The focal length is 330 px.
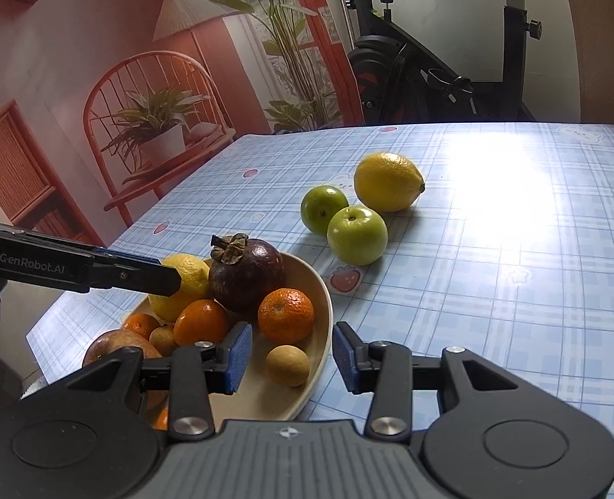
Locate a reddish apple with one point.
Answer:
(118,342)

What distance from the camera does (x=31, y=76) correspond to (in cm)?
60.4

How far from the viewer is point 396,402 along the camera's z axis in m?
0.067

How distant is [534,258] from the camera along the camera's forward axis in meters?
0.212

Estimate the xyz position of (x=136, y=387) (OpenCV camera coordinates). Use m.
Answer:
(-0.041, 0.034, 0.069)

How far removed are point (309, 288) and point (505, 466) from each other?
0.198 metres

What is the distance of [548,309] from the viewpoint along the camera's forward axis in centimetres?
17.7

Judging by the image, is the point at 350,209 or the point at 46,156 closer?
the point at 350,209

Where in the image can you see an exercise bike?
(427, 66)

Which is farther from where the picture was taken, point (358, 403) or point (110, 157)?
point (110, 157)

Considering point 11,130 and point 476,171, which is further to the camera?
point 11,130

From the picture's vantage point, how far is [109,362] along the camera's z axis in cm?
7.3

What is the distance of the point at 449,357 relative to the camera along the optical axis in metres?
0.083

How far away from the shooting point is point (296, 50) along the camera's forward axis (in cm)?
100.4

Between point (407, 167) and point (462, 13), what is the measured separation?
1226 mm

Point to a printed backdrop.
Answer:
(111,84)

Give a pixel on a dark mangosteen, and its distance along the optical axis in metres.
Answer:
(246, 276), 0.233 metres

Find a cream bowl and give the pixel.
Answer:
(327, 310)

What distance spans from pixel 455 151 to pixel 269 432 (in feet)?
1.298

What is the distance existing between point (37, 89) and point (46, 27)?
0.187 meters

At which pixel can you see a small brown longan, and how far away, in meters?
[287,366], 0.158 meters

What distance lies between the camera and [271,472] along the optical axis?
0.150 feet

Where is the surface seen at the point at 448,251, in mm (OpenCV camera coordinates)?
(112, 2, 252)
